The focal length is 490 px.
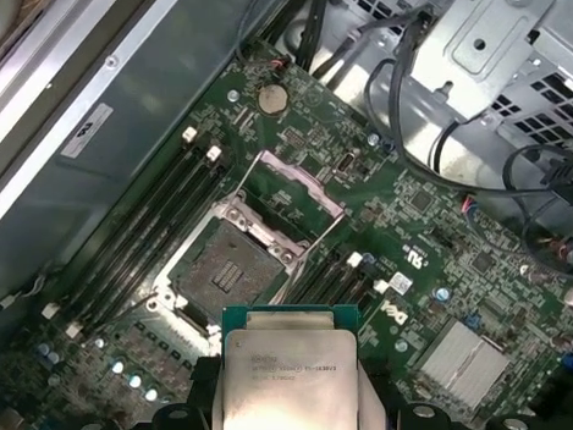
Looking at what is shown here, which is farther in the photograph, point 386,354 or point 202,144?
point 386,354

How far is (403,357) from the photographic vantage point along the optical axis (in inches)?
13.16

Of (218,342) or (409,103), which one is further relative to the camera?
(409,103)

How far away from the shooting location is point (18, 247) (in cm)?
24.6

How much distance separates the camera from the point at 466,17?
253 millimetres

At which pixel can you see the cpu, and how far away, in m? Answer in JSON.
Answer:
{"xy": [285, 397], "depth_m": 0.157}

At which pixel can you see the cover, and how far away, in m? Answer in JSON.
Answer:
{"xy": [306, 180], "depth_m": 0.332}

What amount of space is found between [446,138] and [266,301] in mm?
166

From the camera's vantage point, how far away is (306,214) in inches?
13.07

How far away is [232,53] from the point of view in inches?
12.85

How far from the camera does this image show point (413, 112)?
349 millimetres

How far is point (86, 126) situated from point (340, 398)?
157mm

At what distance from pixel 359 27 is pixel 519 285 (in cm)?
21.0

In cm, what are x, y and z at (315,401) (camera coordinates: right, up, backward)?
(0.9, -5.9, -15.7)

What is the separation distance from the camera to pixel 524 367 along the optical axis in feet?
1.106

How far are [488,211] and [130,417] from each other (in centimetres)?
28.3

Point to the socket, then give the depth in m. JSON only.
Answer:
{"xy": [231, 269], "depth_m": 0.327}

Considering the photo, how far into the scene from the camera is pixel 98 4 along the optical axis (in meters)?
0.348

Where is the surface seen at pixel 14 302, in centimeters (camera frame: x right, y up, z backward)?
(-16.7, -5.4, -29.1)

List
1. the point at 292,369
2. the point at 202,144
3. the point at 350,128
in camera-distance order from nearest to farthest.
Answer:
the point at 292,369
the point at 202,144
the point at 350,128
